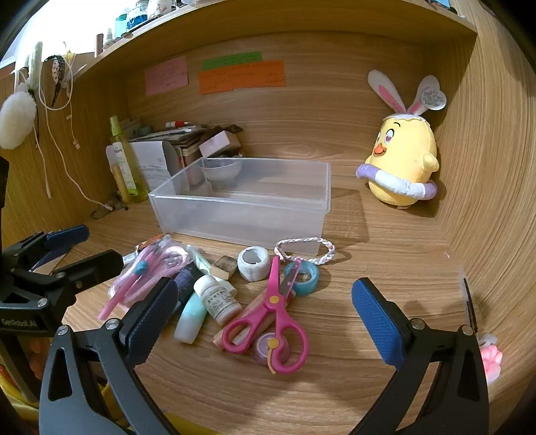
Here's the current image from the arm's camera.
1. Could you tell me the width of the white tape roll? In cm, please.
3.7 cm
2. If I'm looking through this camera, how far away is the yellow chick plush seen at column 399, row 168? In cm, please.
27.5 cm
3. What's the depth of the white tape roll in this frame? In cm, please.
24.4 cm
